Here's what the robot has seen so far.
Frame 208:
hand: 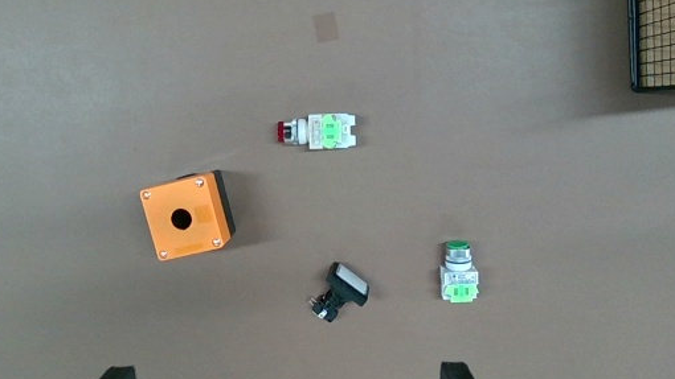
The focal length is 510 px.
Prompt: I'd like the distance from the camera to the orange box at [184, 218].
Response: 53.0 cm.

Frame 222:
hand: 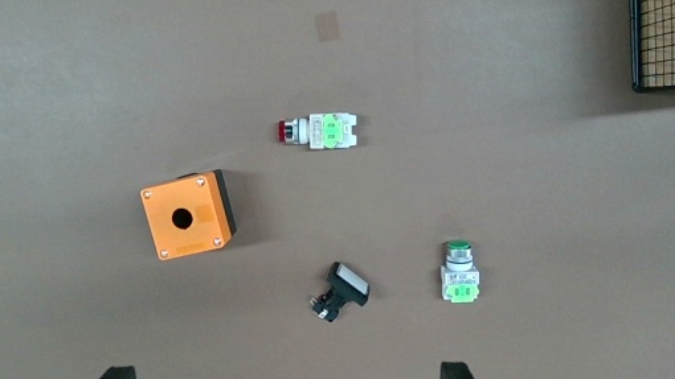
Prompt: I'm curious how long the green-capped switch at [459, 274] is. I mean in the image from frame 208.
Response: 6.8 cm.

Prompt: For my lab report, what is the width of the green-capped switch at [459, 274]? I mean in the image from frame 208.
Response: 4.1 cm.

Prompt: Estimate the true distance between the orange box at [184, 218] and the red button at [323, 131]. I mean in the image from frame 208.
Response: 17.0 cm.

